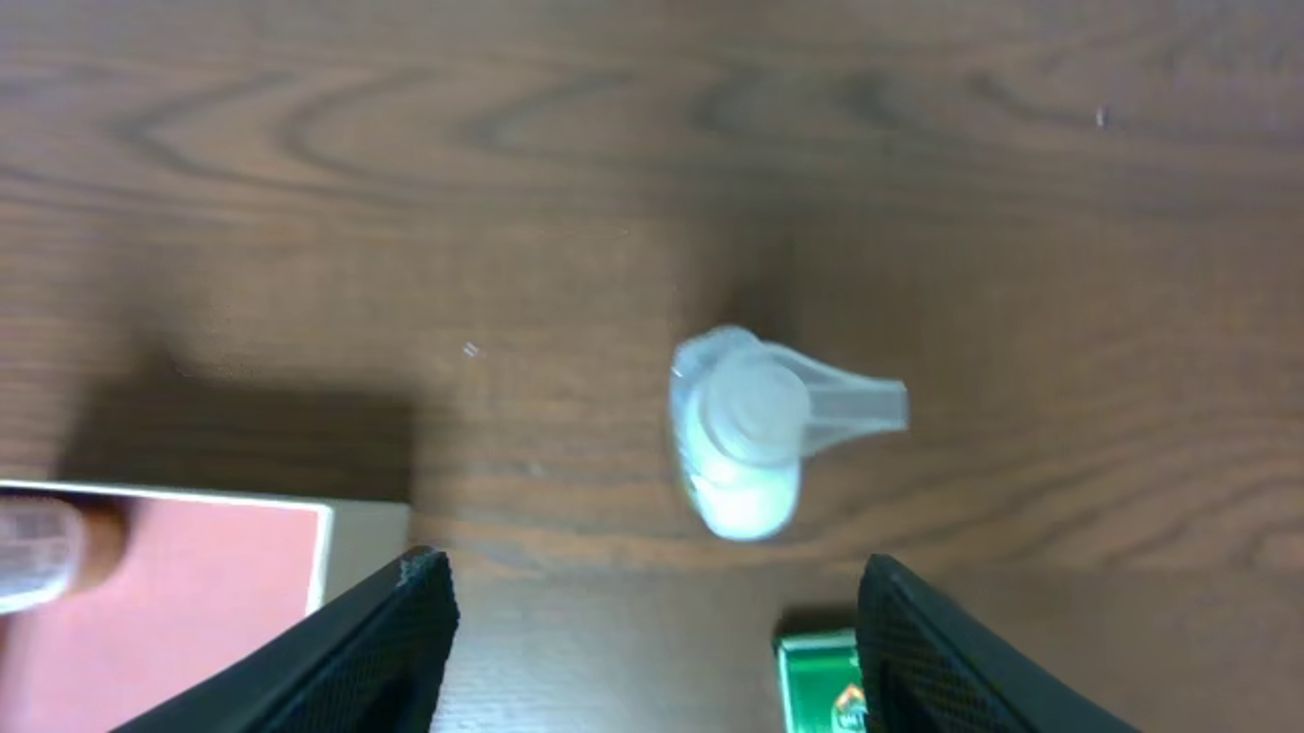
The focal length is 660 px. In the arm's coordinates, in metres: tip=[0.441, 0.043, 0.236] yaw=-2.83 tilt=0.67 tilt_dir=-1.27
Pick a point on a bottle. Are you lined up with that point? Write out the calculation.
Bottle: at (62, 538)
Going straight down, the gripper lands at: (645, 550)
Offset right in the image ≈ -0.263 m
Offset up in the image ≈ 0.004 m
Image right, in the arm's axes = (cos(yaw), sin(yaw)) = (cos(-2.83), sin(-2.83)) = (-0.952, -0.307)
Image up, in the arm's axes = (-sin(yaw), cos(yaw)) = (0.307, -0.952)
Move = offset right × image right + offset up × image up = -0.263 × (-0.952, -0.307) + 0.004 × (0.307, -0.952) = (0.252, 0.077) m
Target = tip + move = (0.441, 0.043) + (0.252, 0.077) = (0.693, 0.120) m
Distance to move = √(0.252² + 0.077²) = 0.264 m
Lined up (within 0.02 m)? 0.264 ≥ 0.02, so no
